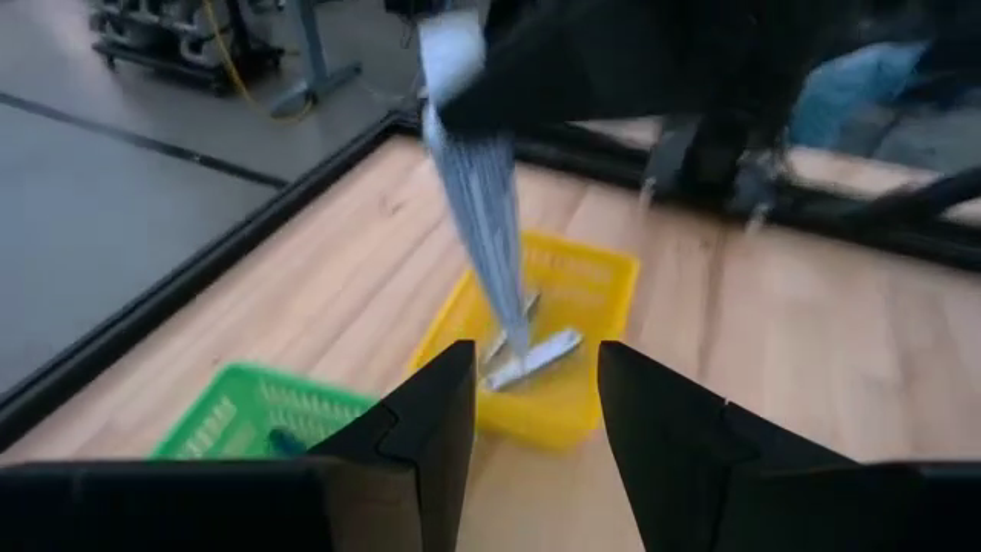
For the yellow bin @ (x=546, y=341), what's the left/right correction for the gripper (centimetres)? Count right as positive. 2.7
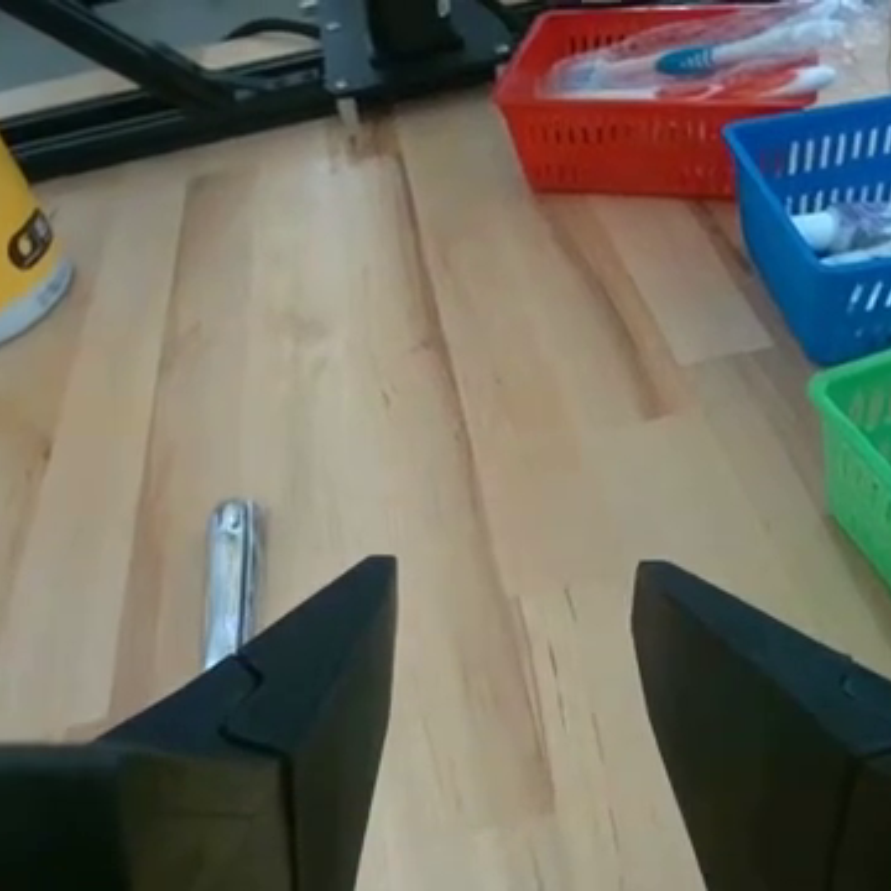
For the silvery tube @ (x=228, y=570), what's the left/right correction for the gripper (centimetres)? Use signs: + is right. -9.3
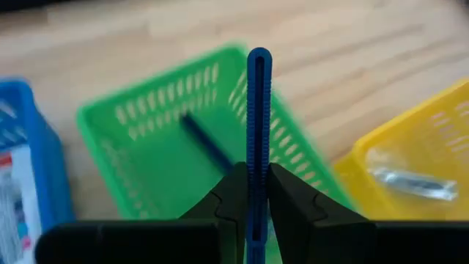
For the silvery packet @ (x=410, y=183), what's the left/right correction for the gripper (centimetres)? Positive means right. 14.5
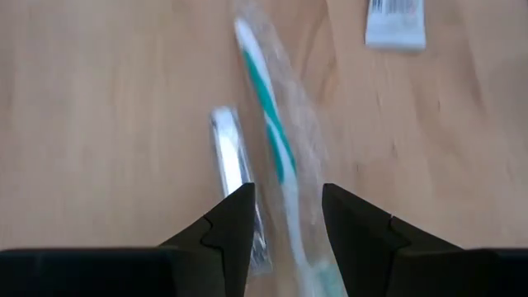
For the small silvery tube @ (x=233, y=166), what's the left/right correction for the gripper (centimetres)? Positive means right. -2.7
